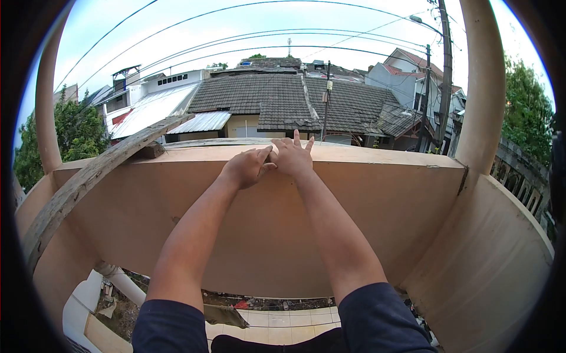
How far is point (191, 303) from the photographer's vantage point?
173mm

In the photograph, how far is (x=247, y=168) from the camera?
419 mm

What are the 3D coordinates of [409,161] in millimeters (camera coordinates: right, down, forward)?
(424, -56, 531)

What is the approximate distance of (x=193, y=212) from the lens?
0.962 ft

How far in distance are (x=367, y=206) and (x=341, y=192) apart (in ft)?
0.44

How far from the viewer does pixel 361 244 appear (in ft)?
0.84

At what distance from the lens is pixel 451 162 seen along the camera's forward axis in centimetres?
56.5

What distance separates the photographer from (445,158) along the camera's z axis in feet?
1.89

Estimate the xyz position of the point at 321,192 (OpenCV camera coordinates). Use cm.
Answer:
(6.4, 3.2, 35.1)

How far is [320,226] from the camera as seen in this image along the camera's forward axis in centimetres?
30.9

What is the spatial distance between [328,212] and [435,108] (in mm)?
4486

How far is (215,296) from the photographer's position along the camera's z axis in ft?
10.32

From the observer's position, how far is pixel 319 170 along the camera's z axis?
0.50m

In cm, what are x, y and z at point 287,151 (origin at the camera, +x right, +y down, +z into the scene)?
(-0.4, -6.4, 44.9)

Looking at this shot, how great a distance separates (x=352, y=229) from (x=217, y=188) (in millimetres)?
272
